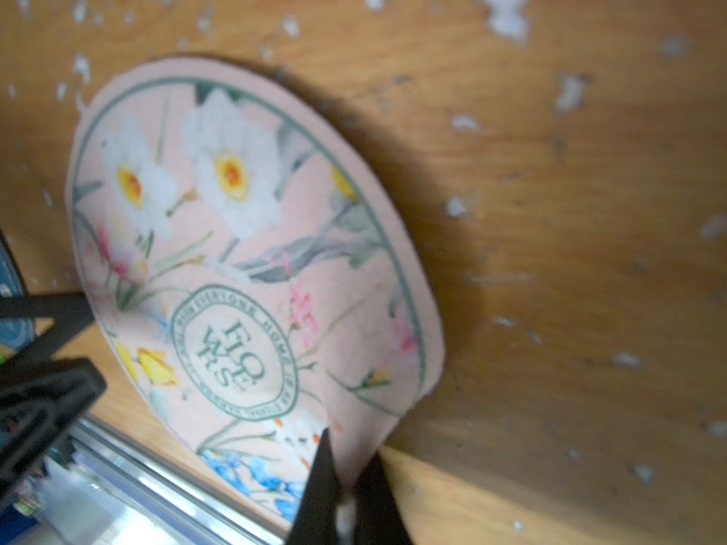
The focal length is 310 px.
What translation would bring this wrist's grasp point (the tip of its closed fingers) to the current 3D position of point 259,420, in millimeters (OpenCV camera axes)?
(-30, 1, 16)

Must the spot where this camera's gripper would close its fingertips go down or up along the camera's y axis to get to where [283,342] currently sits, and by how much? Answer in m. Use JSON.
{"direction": "up", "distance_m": 0.031}

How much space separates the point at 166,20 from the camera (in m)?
0.07

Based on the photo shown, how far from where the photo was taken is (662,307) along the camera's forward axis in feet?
0.19

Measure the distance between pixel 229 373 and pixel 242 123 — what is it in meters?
0.08

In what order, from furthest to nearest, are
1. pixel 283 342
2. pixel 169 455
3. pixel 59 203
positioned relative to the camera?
pixel 169 455, pixel 59 203, pixel 283 342

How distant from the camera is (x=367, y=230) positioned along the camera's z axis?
0.217ft

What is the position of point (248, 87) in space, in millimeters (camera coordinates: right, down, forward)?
(-25, -38, 65)

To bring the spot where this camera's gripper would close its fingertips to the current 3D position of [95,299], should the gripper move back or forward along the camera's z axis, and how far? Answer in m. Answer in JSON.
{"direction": "forward", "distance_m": 0.029}

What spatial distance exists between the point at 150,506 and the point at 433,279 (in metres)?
0.27

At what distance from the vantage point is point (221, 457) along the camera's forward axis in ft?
0.43

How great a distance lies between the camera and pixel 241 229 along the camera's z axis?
0.08 m

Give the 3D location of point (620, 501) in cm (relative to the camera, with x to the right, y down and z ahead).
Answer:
(5.8, 4.9, 7.6)

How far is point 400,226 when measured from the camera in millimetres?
64

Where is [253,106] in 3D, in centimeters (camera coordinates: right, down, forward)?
(-2.5, -3.4, 6.6)

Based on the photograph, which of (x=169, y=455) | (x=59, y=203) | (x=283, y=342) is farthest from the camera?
(x=169, y=455)

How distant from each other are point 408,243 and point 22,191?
0.17m

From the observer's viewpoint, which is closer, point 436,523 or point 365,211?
point 365,211

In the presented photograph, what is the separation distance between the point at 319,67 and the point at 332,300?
0.05 metres

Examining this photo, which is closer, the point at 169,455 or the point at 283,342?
the point at 283,342

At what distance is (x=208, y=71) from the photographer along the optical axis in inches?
2.62

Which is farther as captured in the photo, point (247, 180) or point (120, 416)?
point (120, 416)

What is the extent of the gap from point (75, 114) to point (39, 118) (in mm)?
23

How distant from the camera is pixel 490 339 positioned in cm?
7.2

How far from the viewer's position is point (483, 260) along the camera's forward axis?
0.07 m

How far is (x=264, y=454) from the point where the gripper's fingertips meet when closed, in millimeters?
43

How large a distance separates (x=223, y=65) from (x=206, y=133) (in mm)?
15
